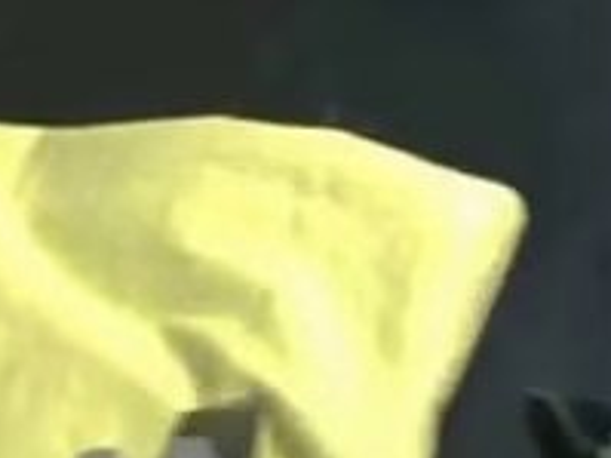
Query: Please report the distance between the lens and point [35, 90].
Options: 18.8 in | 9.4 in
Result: 18.8 in
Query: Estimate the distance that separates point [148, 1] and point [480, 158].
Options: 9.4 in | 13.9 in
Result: 9.4 in
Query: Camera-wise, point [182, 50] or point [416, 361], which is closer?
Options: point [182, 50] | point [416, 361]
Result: point [416, 361]
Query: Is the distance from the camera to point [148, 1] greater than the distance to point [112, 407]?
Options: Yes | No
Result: Yes
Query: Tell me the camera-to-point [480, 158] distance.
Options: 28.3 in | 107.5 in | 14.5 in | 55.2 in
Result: 14.5 in
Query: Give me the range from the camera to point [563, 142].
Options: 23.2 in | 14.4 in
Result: 14.4 in
